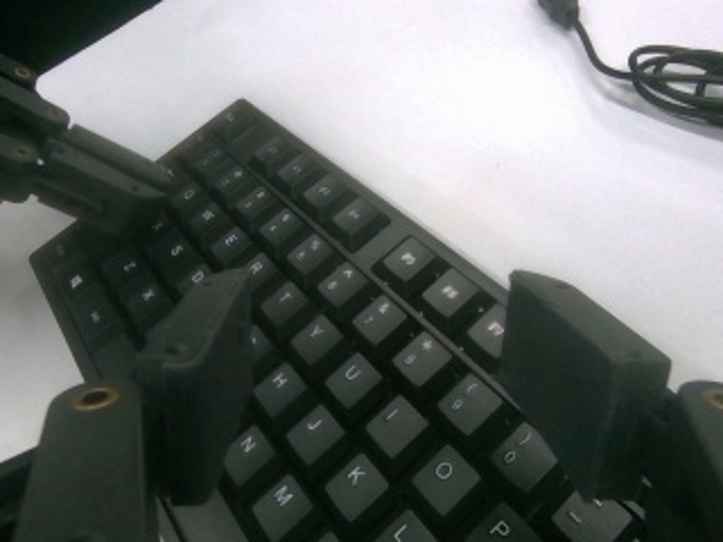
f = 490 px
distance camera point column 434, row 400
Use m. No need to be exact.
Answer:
0.14
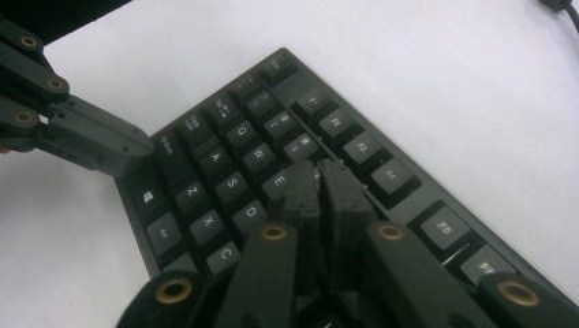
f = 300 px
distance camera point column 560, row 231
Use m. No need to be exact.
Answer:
0.13
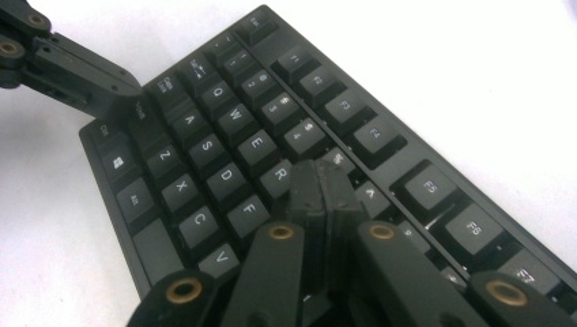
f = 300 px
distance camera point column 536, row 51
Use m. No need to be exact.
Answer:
0.15
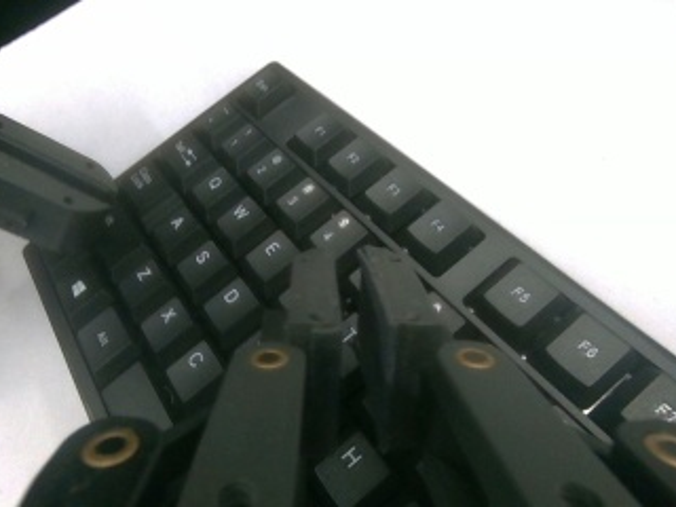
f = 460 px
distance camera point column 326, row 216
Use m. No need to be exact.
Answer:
0.14
